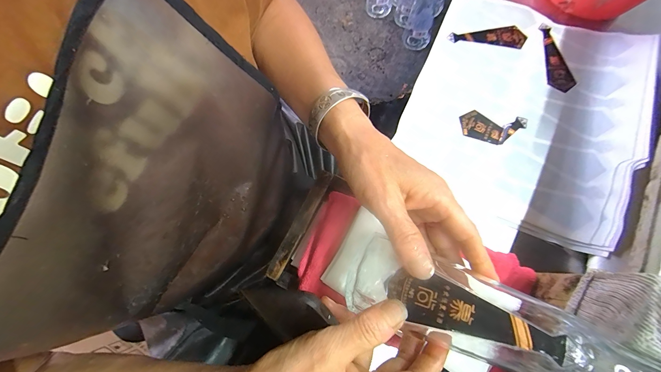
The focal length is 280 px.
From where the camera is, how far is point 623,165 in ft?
1.055

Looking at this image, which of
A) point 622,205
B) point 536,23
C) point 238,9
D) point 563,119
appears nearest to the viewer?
point 238,9

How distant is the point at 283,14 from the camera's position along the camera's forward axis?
0.885 ft

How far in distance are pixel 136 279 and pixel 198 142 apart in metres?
0.098

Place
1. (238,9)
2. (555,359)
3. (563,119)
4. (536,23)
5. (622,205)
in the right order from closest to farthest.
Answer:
1. (555,359)
2. (238,9)
3. (622,205)
4. (563,119)
5. (536,23)

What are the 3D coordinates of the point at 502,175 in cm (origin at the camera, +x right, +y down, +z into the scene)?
(20.7, -1.3, 33.6)

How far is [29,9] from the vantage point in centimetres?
10.9

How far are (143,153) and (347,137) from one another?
0.429ft

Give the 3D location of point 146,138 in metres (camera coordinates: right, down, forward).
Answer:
(-0.108, -0.028, 0.163)

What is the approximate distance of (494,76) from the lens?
370 millimetres

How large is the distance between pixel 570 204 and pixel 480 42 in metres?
0.240

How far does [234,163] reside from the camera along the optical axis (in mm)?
211

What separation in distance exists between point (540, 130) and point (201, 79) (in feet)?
1.281

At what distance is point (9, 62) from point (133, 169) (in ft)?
0.223

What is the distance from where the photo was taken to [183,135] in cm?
17.7

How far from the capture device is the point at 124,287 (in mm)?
177

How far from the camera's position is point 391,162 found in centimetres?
19.5

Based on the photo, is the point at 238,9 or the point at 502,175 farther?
the point at 502,175

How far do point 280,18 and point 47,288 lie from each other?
0.262 meters

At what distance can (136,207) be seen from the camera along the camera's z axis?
170mm

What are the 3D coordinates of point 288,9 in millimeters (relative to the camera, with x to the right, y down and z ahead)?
(-42, -174, 276)

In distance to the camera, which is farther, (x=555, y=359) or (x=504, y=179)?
(x=504, y=179)

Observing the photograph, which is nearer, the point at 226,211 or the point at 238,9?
the point at 238,9
